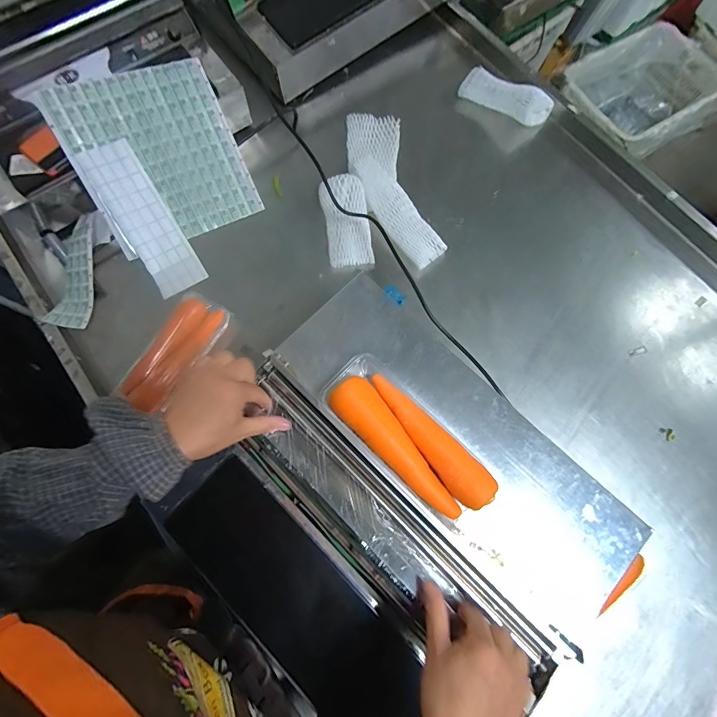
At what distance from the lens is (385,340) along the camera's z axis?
50.8 cm

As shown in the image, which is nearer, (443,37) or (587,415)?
(587,415)

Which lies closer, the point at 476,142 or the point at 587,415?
the point at 587,415

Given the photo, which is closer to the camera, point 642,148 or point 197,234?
point 197,234

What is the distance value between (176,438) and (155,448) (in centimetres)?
2.3

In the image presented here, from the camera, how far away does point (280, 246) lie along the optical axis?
29.00 inches

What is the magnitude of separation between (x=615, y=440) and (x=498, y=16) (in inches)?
45.00

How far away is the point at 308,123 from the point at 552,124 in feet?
1.771

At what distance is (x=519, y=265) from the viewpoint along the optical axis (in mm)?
736

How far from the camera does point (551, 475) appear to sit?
46.8 cm

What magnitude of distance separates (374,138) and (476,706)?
0.899 meters

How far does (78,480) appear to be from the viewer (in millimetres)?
346

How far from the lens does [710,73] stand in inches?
61.55

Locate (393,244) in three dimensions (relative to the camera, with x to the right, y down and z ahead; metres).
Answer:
(0.067, -0.219, 0.718)

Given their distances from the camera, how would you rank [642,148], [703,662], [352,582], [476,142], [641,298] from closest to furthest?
[352,582] < [703,662] < [641,298] < [476,142] < [642,148]

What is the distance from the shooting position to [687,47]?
5.153 ft

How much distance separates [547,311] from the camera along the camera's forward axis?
0.703 m

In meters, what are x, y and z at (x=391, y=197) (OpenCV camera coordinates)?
(0.063, -0.305, 0.710)

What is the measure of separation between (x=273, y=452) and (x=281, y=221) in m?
0.490

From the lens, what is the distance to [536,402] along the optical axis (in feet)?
2.171

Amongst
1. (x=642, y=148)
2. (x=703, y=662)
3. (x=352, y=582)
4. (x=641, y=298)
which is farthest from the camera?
(x=642, y=148)

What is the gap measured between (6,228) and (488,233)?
914 mm

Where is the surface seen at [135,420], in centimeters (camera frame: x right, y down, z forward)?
(-22.3, 6.2, 37.4)
